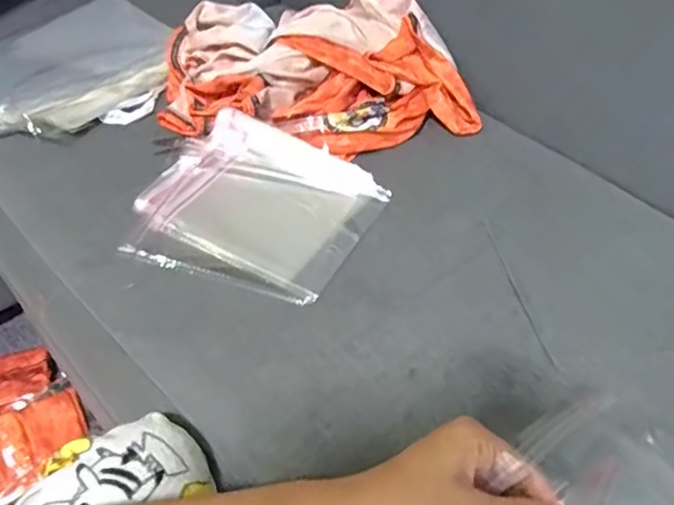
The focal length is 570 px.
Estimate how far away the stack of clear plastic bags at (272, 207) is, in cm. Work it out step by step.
Opposite edges: (161, 173), (349, 255)
Actual size ≈ 19.3 cm
Apparent size = √((349 − 161)² + (255 − 173)²) = 205 px
Depth = focal length × actual size / apparent size = 570 × 19.3 / 205 = 53.7 cm
